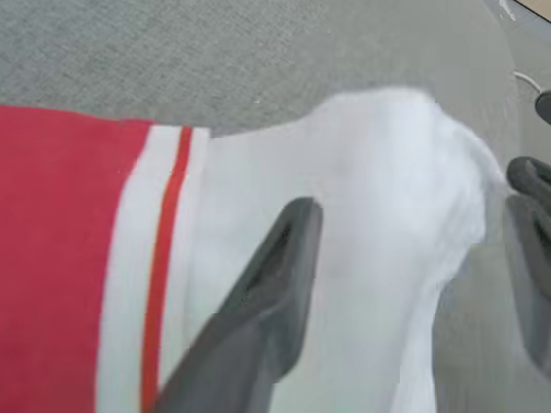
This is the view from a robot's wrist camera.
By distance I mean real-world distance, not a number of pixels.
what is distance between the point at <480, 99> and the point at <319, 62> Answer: They're about 11.7 centimetres apart.
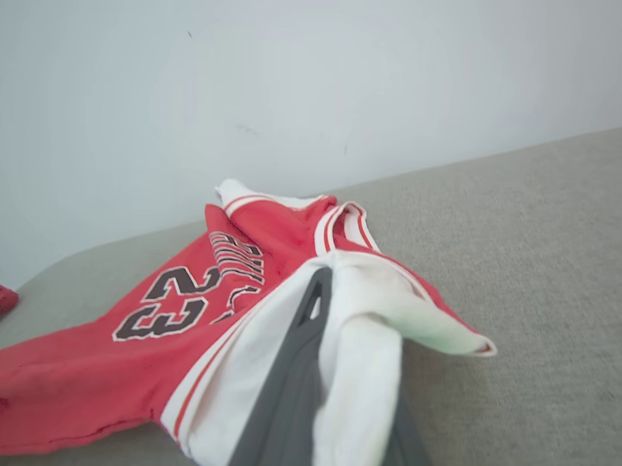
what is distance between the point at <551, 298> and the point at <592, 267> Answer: They're about 3.8 centimetres apart.
